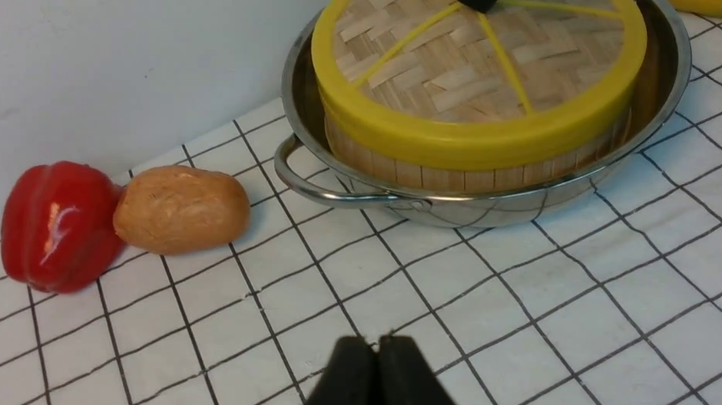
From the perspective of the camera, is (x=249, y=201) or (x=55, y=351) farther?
(x=249, y=201)

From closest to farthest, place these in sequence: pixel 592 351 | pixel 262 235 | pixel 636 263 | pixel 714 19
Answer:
1. pixel 592 351
2. pixel 636 263
3. pixel 262 235
4. pixel 714 19

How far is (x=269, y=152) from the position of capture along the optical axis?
546 millimetres

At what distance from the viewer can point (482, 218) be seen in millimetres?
440

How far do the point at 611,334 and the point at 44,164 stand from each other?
1.257 ft

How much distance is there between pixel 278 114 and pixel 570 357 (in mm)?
305

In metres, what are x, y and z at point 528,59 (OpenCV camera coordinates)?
(0.103, -0.088, 0.427)

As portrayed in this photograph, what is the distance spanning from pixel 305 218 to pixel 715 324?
10.52 inches

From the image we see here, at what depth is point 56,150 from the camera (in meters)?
0.522

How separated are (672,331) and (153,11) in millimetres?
398

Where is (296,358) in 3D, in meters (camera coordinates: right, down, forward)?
(-0.039, 0.095, 0.420)

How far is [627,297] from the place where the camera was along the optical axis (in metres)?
0.415

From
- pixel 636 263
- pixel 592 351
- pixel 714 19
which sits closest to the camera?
pixel 592 351

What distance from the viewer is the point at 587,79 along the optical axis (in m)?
0.414

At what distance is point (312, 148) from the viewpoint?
17.27 inches

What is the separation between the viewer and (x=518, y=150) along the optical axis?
0.401 m

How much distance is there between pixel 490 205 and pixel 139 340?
24.0 cm

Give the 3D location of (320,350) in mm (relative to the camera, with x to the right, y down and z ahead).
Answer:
(-25, 91, 420)

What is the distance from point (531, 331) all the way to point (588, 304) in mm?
40

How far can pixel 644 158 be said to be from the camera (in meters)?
0.488

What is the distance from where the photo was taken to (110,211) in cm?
47.2

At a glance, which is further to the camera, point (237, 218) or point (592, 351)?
point (237, 218)

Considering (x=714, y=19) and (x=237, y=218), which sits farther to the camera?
(x=714, y=19)
